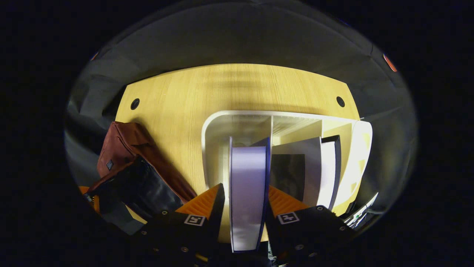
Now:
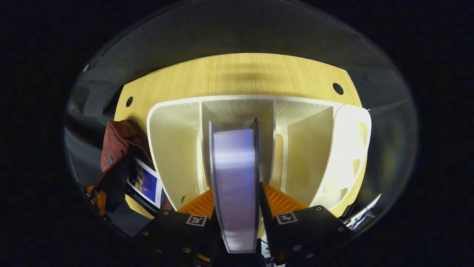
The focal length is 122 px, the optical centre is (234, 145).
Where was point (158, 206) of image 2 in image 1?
hidden
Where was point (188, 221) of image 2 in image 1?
on the gripper
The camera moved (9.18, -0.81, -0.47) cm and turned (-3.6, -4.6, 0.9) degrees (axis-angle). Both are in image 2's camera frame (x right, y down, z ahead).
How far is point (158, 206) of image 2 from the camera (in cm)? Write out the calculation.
Match in image 1: hidden, so can't triangulate
Depth: about 29.5 cm
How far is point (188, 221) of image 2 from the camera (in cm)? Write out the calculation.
Match in image 1: it moves with the camera, so can't triangulate
Depth: about 6.3 cm
